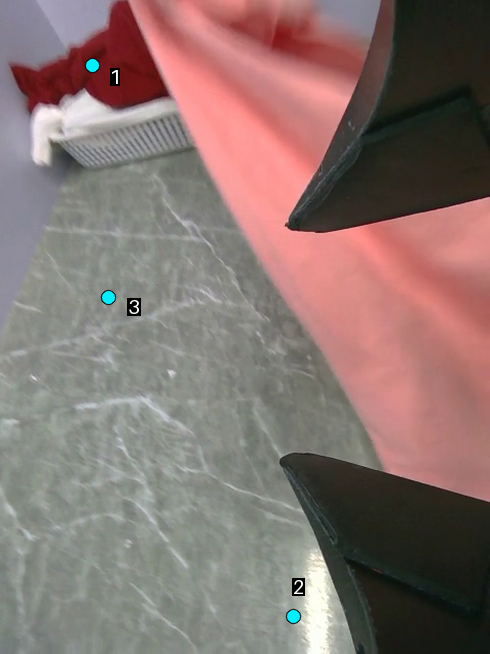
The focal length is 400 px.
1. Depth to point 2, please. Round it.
32 centimetres.
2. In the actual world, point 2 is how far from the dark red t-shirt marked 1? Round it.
75 centimetres.
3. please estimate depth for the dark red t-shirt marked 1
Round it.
61 centimetres.
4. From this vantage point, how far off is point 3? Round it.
55 centimetres.
